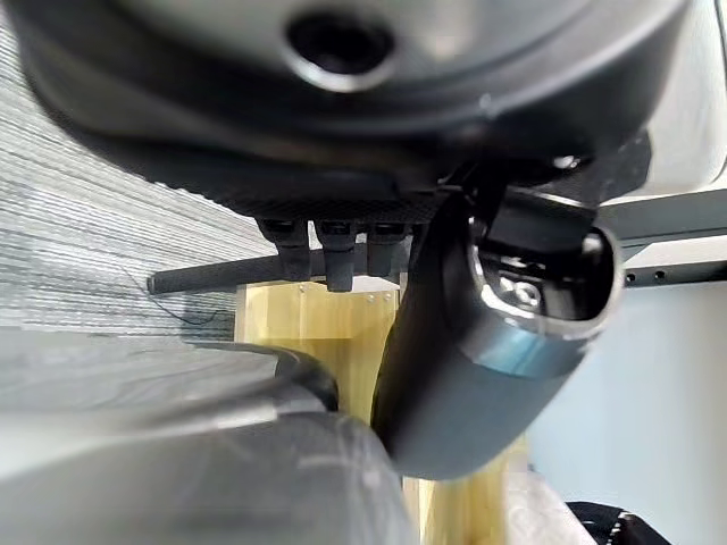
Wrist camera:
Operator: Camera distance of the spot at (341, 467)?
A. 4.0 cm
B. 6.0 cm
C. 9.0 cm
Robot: C
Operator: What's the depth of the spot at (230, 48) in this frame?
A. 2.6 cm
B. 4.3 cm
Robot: B
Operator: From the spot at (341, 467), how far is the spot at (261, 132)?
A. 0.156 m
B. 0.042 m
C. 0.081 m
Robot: C
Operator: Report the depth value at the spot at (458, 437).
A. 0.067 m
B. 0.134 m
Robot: A
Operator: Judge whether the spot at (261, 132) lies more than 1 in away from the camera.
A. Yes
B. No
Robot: A
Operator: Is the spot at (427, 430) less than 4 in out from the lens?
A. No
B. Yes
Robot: B
